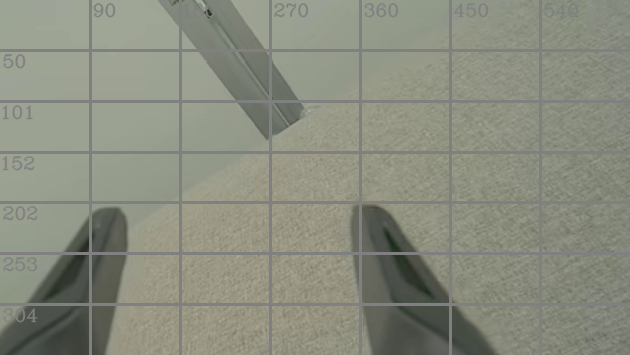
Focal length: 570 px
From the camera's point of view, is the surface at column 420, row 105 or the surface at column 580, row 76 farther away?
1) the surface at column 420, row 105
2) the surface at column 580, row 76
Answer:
1)
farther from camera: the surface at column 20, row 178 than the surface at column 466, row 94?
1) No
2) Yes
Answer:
2)
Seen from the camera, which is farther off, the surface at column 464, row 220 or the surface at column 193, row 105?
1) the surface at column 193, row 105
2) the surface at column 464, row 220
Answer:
1)
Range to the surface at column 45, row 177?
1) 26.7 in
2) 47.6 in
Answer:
1)
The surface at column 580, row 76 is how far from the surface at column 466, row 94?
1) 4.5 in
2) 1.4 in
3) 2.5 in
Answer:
3)
